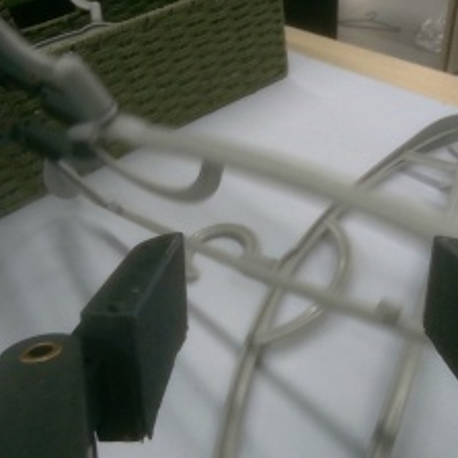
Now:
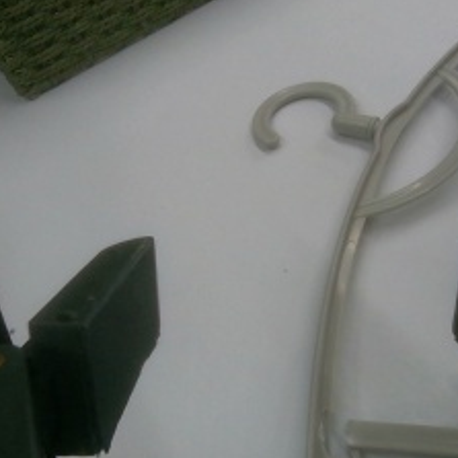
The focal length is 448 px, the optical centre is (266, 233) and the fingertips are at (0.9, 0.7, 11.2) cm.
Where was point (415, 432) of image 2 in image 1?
out of view
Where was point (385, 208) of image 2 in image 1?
[276, 336]
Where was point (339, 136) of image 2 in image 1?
[246, 272]
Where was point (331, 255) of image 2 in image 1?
[232, 376]
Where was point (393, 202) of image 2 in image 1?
[283, 331]
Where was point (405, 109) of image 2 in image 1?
[297, 252]
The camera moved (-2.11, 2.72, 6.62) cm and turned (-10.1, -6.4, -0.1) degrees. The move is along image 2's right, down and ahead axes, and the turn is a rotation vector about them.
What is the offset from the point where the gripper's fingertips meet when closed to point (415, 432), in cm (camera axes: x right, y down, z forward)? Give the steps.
Match in image 1: out of view, so can't triangulate
Depth by eye ~ 16.1 cm
Right of the camera = (x - centre x) * depth / focal length = (415 - 266) * 16.1 / 448 = 5.4 cm
Down from the camera = (y - centre y) * depth / focal length = (432 - 233) * 16.1 / 448 = 7.2 cm
From the fingertips = (right, down, depth) - fingertips = (5.4, 7.2, 16.1) - (0.9, 0.7, 11.2) = (4.5, 6.5, 4.9) cm
Is that point where the fingertips would close? no
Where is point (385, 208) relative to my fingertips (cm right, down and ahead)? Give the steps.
Match in image 1: (276, 336)
Lens distortion: small
Without the rotation = (276, 336) rotated by (10.1, 6.4, 0.1) degrees = (326, 256)
Shift in x = 326 - 385 = -59 px
Pixels from centre = 326 - 266 = 60 px
Depth = (focal length * move right - pixels from centre * move ahead) / shift = (448 * (-2.11) - 60 * 6.62) / (-59) = (-945.28 - 397.2) / (-59) = -1342.48 / (-59) = 22.8 cm
Right of the camera = (x - centre x) * depth / focal length = (385 - 266) * 22.8 / 448 = 6.1 cm
Down from the camera = (y - centre y) * depth / focal length = (208 - 233) * 22.8 / 448 = -1.3 cm
From the fingertips = (right, down, depth) - fingertips = (6.1, -1.3, 22.8) - (0.9, 0.7, 11.2) = (5.2, -2.0, 11.6) cm
Is that point where the fingertips would close? no
